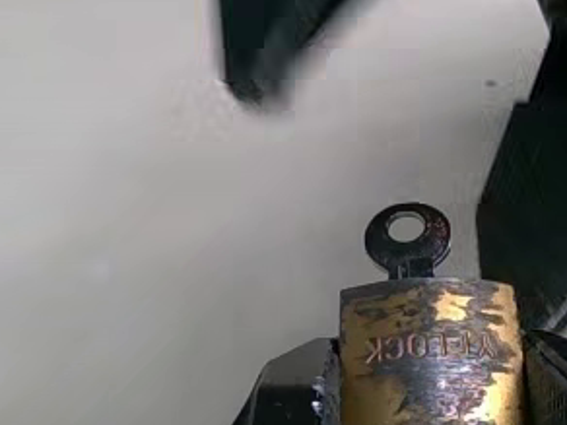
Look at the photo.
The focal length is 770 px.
The brass padlock at <433, 359> is at a depth of 89mm.
Of the spot at <100, 259> and the key at <406, 233>, the one nearer the lens is the key at <406, 233>.
Along the camera's viewing axis, the spot at <507, 402> is 87mm out.
Measured in 3D, the distance from the spot at <100, 259> to the brass padlock at <433, 359> is 170mm.
